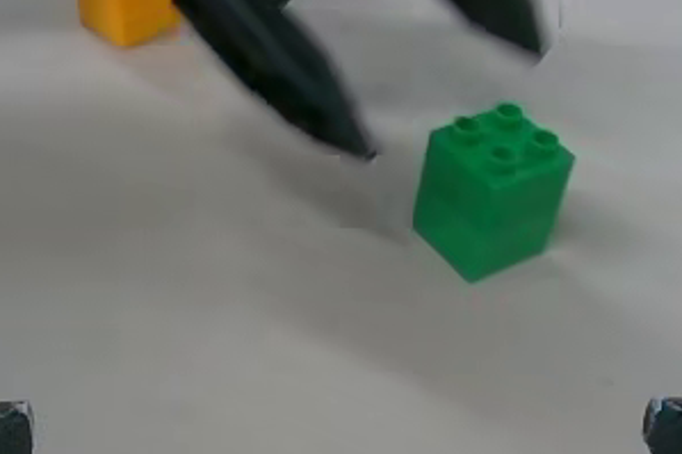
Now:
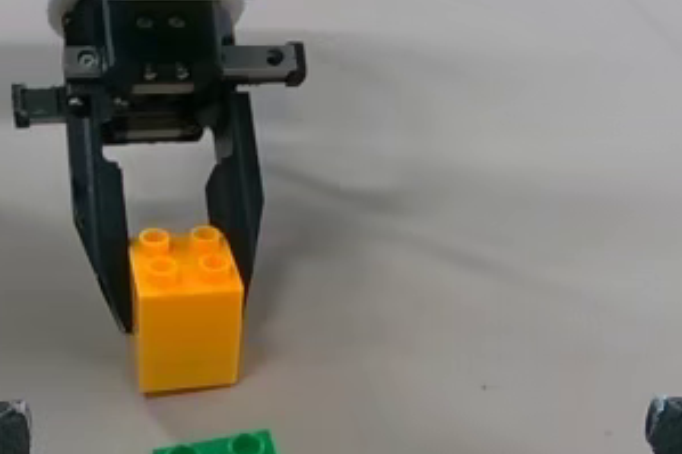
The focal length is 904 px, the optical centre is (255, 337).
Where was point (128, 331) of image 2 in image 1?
moved
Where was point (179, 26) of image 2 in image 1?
moved
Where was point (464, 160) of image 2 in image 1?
hidden
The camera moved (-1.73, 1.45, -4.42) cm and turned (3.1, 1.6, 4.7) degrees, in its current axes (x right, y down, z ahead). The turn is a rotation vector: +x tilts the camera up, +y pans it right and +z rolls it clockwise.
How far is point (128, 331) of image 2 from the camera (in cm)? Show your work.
Match in image 1: it moved, so can't triangulate
Estimated depth ≈ 27.7 cm
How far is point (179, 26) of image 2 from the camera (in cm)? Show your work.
Match in image 1: it moved, so can't triangulate
Estimated depth ≈ 26.8 cm
